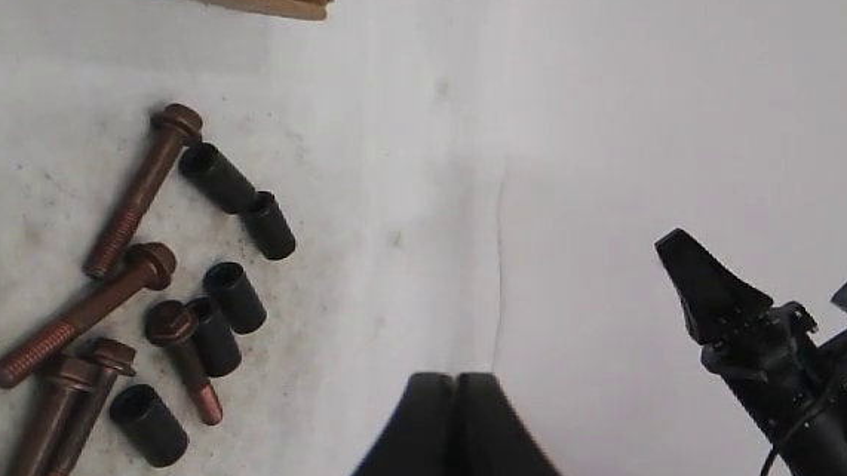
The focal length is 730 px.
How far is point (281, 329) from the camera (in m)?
0.397
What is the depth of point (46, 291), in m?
0.246
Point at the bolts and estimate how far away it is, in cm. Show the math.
Pixel: (138, 194)
Edge pixels: (108, 274), (184, 107)
Apparent span = sqrt((184 - 108)^2 + (274 - 107)^2) = 183 px
Physical span: about 7.0 cm
Distance from the camera = focal length * physical span / apparent span = 730 * 7.0 / 183 = 27.9 cm
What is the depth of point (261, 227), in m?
0.349
